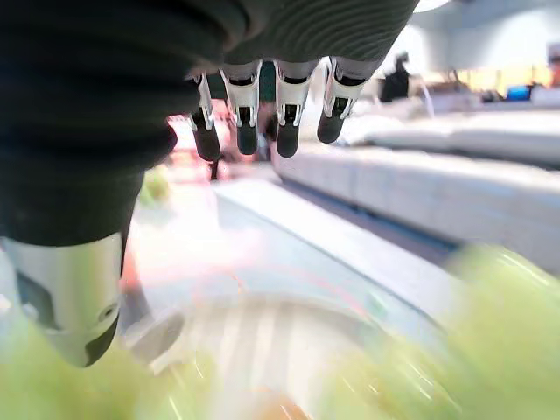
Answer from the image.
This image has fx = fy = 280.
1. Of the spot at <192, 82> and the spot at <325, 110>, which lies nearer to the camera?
The spot at <192, 82>
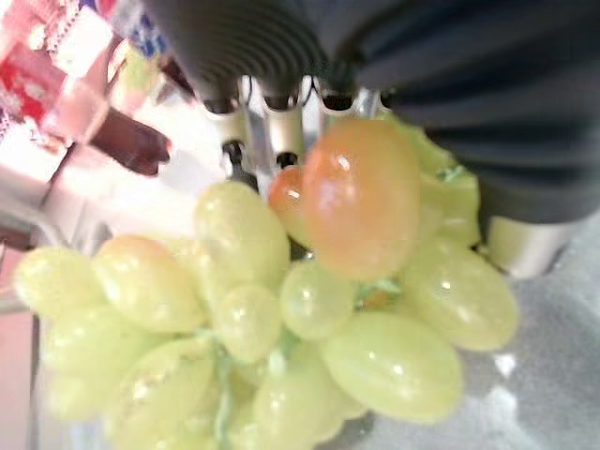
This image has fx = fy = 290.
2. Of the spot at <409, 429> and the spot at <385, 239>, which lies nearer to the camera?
The spot at <385, 239>
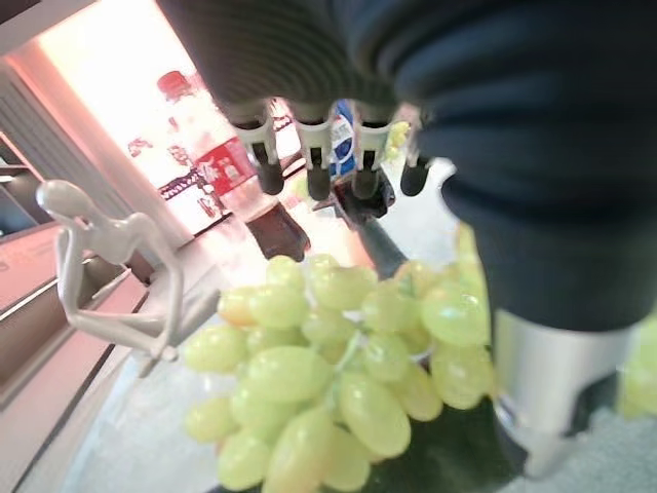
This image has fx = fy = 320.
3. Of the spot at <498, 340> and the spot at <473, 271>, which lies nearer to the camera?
The spot at <498, 340>
